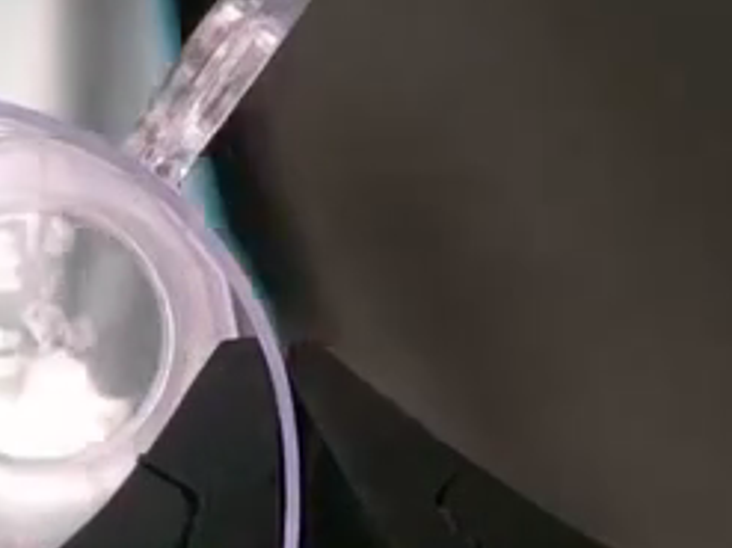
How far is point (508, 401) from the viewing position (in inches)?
13.37

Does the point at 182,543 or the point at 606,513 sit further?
the point at 606,513

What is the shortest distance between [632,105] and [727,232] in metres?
0.05

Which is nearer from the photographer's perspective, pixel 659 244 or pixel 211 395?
pixel 211 395

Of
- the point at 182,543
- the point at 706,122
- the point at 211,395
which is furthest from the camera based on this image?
the point at 706,122

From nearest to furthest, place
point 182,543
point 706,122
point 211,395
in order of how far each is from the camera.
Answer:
point 182,543 < point 211,395 < point 706,122

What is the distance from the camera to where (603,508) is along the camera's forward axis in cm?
34.1

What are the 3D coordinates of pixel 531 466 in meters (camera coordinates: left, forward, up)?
(-0.053, 0.341, -0.064)

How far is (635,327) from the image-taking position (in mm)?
337

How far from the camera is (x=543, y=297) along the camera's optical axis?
0.34 m

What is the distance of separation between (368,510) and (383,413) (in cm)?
1.8

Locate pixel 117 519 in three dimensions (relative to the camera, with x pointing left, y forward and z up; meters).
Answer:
(0.017, 0.065, -0.017)

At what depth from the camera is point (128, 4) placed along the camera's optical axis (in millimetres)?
243

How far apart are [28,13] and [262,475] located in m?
0.15

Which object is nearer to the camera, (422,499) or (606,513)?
(422,499)

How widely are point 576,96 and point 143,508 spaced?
0.947ft

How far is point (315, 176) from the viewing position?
33.6 cm

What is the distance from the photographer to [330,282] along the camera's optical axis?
13.33 inches

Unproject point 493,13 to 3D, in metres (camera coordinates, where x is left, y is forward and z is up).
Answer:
(-0.041, 0.331, 0.088)

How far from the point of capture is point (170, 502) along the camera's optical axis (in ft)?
0.22

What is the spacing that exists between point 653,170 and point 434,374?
3.86 inches

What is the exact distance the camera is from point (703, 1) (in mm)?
329

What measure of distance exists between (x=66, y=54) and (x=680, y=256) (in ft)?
0.71
